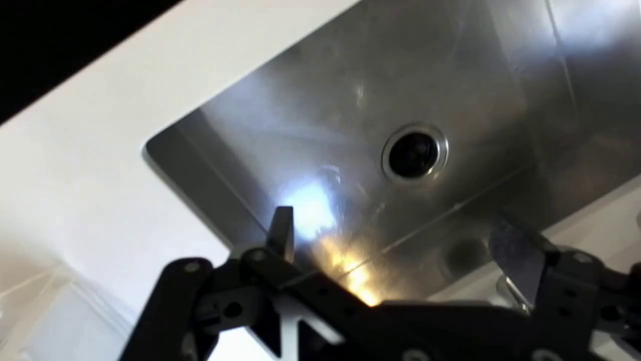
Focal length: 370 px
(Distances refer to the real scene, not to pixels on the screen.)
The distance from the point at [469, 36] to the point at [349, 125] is 20.4 cm.
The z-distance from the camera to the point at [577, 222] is 51.4 cm.
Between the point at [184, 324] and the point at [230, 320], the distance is 3.0 cm.
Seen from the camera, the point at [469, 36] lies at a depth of 50.7 cm.
